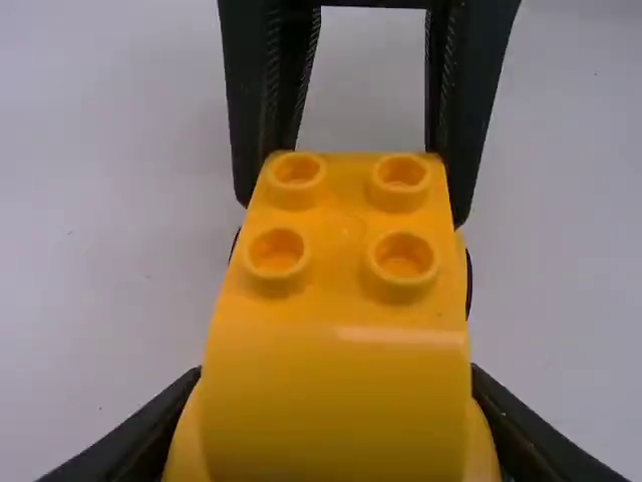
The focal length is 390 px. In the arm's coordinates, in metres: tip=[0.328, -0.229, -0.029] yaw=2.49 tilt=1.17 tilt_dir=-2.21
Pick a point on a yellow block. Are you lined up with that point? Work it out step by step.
Yellow block: pixel (335, 381)
Where the gripper would land if lowered vertically: (331, 387)
Gap right in the picture ≈ 0.001 m
Gap up in the picture ≈ -0.017 m
Picture right, in the arm's axes = (cos(yaw), sin(yaw)) = (cos(2.49), sin(2.49)) = (-0.795, 0.606)
Picture up, in the arm's axes = (-sin(yaw), cos(yaw)) = (-0.606, -0.795)
Move = gap right × picture right + gap up × picture up = 0.001 × (-0.795, 0.606) + (-0.017) × (-0.606, -0.795) = (0.010, 0.014) m
Target = tip + move = (0.328, -0.229) + (0.010, 0.014) = (0.338, -0.215) m
Distance to move = √(0.010² + 0.014²) = 0.017 m
Lined up (within 0.02 m)? 0.017 < 0.02, so yes
